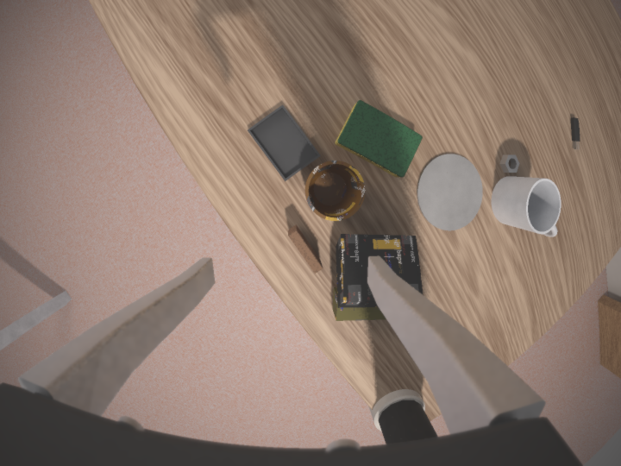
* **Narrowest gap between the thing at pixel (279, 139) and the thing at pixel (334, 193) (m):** 0.012 meters
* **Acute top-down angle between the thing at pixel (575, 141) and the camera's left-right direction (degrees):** 87°
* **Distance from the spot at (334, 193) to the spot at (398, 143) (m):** 0.098 meters
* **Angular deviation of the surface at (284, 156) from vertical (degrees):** 90°
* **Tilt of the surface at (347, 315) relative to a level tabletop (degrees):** 0°
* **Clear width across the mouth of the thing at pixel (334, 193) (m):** 0.058 meters
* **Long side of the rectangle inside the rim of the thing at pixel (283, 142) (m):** 0.072 meters
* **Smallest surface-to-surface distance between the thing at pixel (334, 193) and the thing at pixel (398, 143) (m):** 0.020 meters
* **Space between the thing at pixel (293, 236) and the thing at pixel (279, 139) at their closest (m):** 0.054 meters
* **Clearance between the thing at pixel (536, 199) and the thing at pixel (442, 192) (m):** 0.020 meters
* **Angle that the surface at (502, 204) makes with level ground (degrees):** 90°
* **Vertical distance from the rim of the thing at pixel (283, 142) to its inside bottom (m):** 0.008 meters
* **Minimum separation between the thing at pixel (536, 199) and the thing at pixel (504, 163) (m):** 0.006 meters
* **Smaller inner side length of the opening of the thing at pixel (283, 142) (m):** 0.047 meters
